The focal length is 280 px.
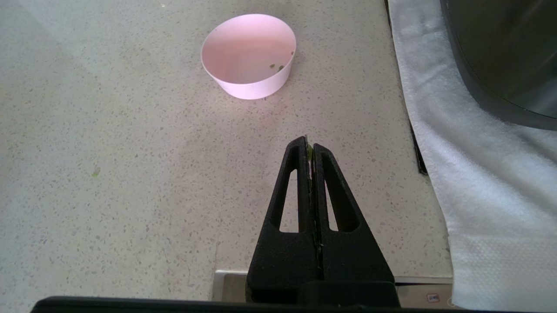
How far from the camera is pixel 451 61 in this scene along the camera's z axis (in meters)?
0.35

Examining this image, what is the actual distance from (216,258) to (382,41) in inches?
13.67

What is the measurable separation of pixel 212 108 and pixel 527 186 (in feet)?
1.18

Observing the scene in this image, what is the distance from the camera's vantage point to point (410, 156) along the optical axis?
1.023 feet

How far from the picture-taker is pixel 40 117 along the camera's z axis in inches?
15.21

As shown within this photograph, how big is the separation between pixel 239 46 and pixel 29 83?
320mm

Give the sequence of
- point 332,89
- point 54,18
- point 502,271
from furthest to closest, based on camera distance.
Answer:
point 54,18
point 332,89
point 502,271

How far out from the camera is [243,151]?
336 millimetres

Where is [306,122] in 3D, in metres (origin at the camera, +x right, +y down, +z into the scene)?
(0.032, -0.047, 0.343)

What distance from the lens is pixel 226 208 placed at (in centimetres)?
31.1

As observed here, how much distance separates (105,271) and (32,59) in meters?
0.36

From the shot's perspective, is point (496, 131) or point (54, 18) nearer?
point (496, 131)

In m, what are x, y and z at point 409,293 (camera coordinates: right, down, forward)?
(0.122, 0.124, 0.265)

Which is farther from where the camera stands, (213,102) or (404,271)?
(213,102)

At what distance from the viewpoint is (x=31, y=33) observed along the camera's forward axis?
18.11 inches

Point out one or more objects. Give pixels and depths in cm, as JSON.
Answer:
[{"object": "pink bowl", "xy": [249, 54], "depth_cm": 38.4}]

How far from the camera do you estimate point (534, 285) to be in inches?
10.08

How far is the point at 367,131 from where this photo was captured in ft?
1.08
